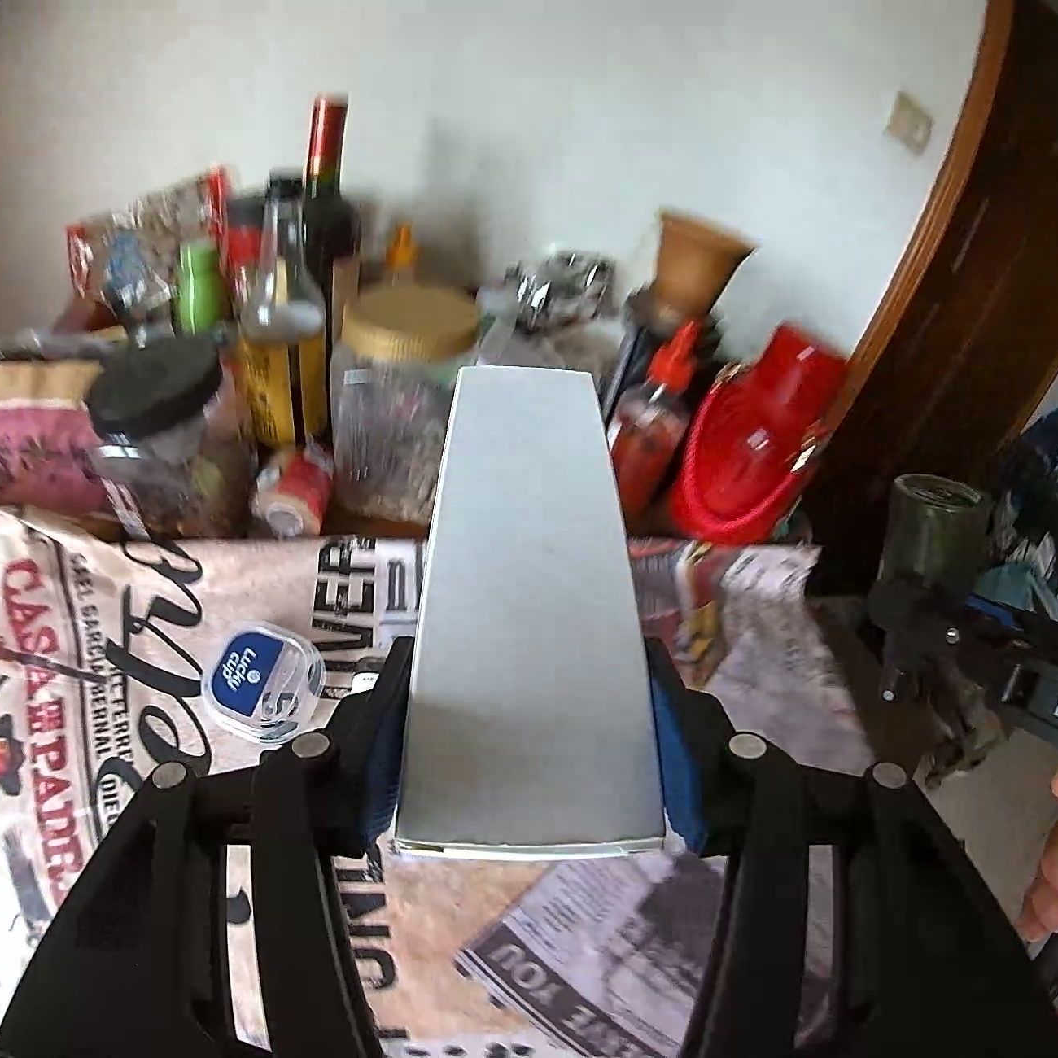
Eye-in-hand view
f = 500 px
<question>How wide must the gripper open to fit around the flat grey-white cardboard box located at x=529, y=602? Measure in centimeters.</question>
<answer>4.8</answer>
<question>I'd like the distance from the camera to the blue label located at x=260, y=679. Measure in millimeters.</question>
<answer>254</answer>
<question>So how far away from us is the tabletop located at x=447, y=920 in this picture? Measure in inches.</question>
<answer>7.5</answer>
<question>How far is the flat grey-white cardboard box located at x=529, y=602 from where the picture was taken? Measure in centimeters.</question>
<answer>11.0</answer>
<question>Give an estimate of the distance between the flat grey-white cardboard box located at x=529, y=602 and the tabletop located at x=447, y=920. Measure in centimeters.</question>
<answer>20.3</answer>
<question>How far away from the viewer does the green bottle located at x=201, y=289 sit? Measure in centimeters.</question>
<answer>32.6</answer>
